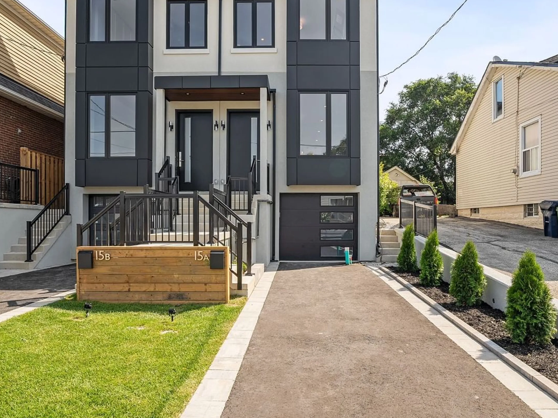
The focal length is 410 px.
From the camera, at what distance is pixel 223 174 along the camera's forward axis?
39.6ft

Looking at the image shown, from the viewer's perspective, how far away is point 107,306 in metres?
6.50

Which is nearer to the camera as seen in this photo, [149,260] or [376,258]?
[149,260]

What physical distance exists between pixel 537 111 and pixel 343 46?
844 cm

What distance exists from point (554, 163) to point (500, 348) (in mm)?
12110

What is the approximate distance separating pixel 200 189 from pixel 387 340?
8.58 metres

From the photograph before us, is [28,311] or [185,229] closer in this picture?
[28,311]

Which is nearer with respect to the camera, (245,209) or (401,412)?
(401,412)

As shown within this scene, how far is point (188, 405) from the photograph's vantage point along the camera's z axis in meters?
3.32

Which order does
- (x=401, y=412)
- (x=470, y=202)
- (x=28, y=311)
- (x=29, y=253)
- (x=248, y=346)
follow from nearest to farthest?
(x=401, y=412) → (x=248, y=346) → (x=28, y=311) → (x=29, y=253) → (x=470, y=202)

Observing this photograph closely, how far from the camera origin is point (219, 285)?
663cm

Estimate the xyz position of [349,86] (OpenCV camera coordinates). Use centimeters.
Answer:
(195, -333, 1115)

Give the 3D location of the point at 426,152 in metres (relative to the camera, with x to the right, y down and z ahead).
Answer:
(13.00, -4.94, 35.46)

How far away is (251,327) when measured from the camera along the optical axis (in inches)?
216

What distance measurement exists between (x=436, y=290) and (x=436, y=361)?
3.36 meters

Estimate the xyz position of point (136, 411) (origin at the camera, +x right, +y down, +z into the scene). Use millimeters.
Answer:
(-1076, 1540, 3166)

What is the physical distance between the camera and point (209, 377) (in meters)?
3.89

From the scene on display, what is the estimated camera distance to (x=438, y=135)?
3451 centimetres

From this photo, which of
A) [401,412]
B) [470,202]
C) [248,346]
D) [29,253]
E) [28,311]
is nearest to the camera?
[401,412]

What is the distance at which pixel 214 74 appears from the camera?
11.8 metres

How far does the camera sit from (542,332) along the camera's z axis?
4.38 m

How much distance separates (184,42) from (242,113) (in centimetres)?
252

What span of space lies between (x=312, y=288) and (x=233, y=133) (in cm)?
607
